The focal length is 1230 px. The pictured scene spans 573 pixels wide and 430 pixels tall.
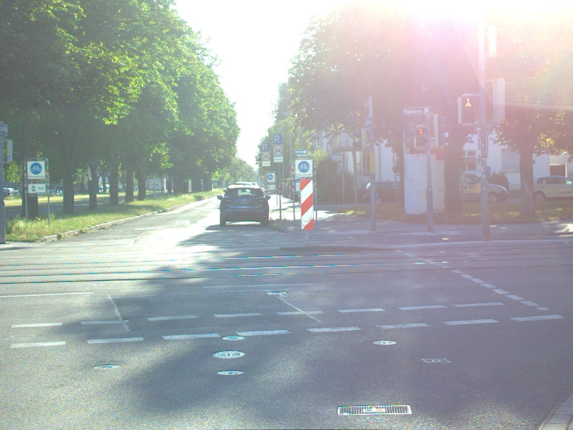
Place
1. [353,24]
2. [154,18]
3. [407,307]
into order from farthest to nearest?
[154,18] → [353,24] → [407,307]

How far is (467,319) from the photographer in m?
12.7

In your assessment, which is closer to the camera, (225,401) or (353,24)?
(225,401)

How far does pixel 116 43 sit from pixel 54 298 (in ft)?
99.9

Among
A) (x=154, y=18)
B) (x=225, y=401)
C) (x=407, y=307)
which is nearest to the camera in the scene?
(x=225, y=401)

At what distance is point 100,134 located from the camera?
66966 millimetres

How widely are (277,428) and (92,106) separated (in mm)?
45848

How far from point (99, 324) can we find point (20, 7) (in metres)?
27.2

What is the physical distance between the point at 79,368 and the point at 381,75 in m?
34.3

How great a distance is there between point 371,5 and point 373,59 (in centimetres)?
313

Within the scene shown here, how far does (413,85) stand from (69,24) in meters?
10.9

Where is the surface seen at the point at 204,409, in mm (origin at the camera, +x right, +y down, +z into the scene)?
(-558, 1314, 8372)

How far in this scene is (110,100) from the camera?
191 ft

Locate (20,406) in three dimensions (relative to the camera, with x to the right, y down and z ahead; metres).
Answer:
(-1.85, 1.32, 8.57)

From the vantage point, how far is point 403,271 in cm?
1818

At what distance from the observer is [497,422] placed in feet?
25.7

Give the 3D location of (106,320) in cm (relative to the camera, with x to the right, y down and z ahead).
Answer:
(-195, 114, 1331)

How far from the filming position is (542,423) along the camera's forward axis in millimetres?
7745

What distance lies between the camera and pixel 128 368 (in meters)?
10.1

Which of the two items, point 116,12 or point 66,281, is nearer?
point 66,281

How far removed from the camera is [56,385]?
9.51 metres

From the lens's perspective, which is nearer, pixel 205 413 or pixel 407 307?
pixel 205 413

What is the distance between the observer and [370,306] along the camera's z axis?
46.8 feet
